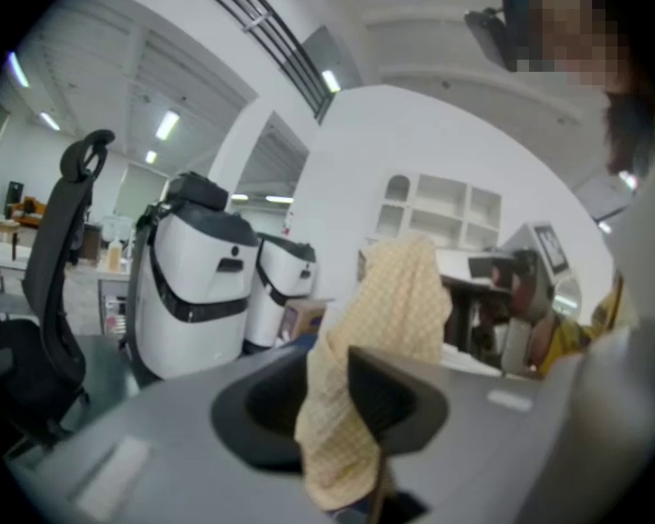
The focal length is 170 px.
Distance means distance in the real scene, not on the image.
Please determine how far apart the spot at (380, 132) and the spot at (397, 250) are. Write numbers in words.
two hundred seventeen centimetres

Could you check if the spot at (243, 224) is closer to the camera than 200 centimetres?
yes

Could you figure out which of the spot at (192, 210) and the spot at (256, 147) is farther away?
the spot at (256, 147)

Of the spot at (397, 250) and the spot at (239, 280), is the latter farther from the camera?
yes

